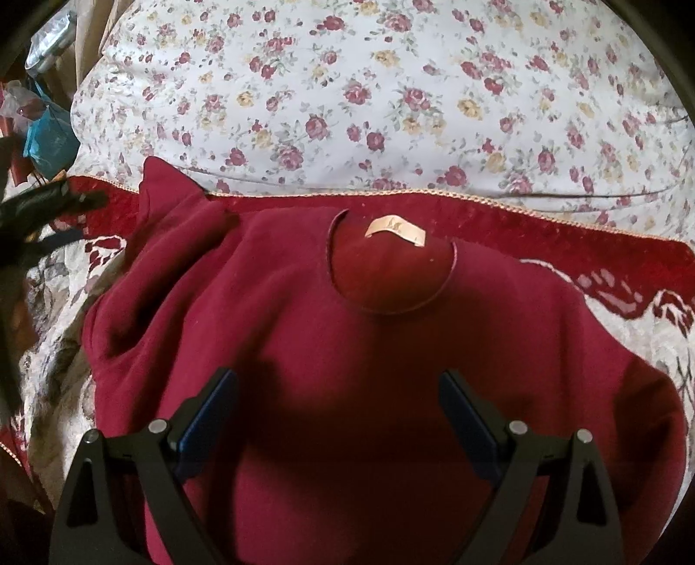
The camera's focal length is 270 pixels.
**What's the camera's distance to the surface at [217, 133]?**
27.4 cm.

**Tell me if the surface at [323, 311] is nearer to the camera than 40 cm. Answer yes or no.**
Yes.

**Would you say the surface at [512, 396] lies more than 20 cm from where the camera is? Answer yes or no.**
No.

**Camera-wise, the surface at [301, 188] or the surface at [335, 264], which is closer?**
The surface at [335, 264].

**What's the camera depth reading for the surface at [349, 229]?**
21.6 cm.

